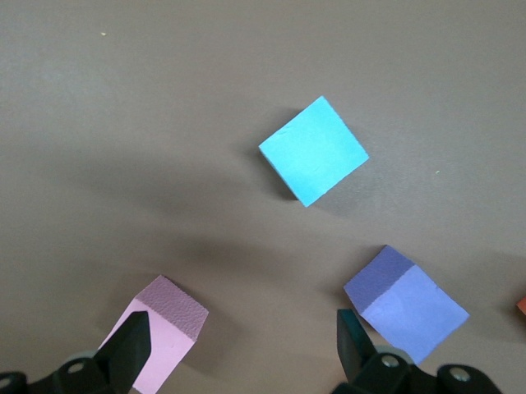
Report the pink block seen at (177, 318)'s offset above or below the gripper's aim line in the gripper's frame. 5.1cm down
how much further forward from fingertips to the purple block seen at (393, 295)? About 7.6cm
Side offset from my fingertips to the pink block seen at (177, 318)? 6.0cm to the left
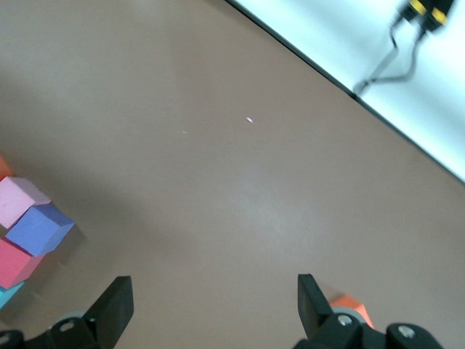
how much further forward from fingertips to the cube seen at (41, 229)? About 29.6cm
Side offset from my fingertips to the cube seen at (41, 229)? 30.7cm to the left
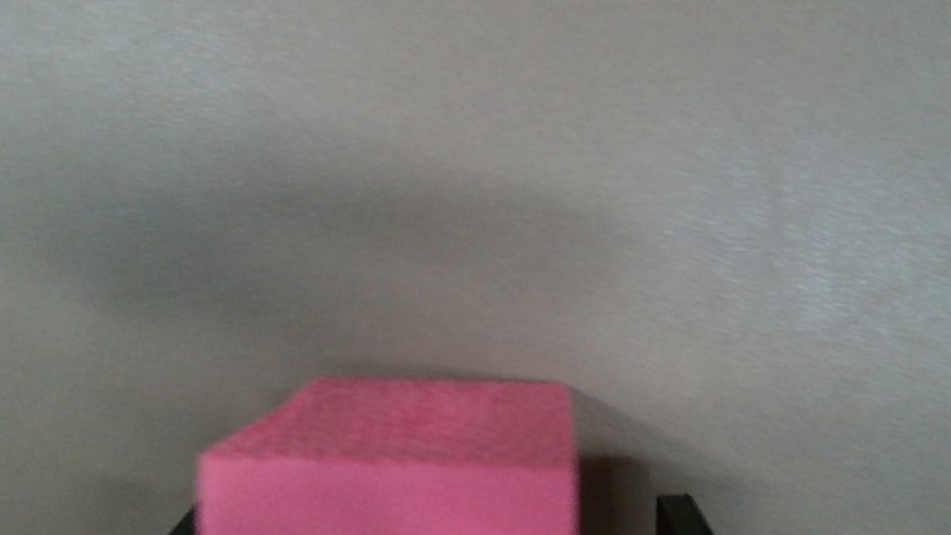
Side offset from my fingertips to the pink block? 0.6cm to the left
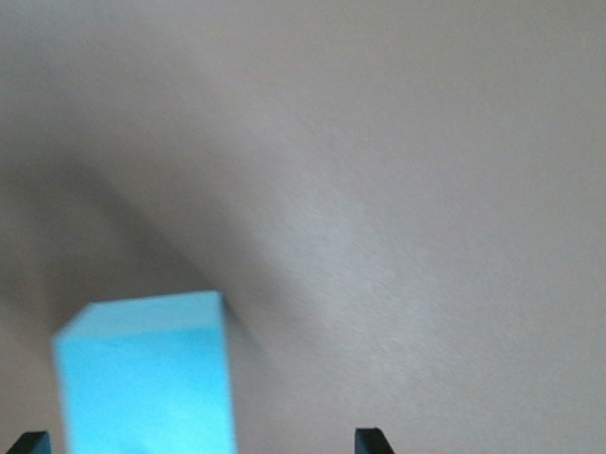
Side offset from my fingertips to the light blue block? 2.4cm to the left
